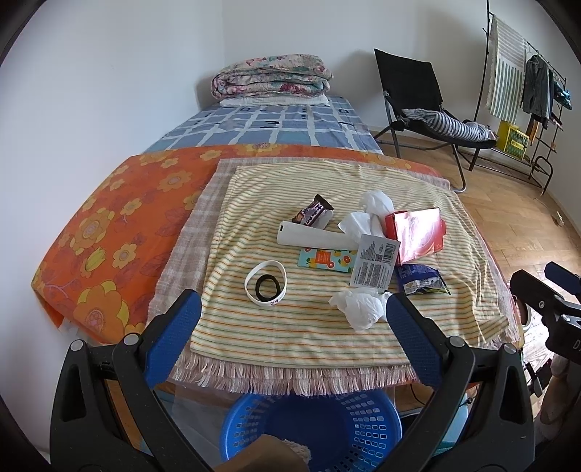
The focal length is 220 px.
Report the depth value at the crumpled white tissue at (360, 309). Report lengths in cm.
25.4 cm
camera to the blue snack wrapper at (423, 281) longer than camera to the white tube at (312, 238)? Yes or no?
No
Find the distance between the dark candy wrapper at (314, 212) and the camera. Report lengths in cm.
39.6 cm
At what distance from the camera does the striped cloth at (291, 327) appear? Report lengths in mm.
267 mm
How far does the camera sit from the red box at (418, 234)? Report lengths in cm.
32.2 cm
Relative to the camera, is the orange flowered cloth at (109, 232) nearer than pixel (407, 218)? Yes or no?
No
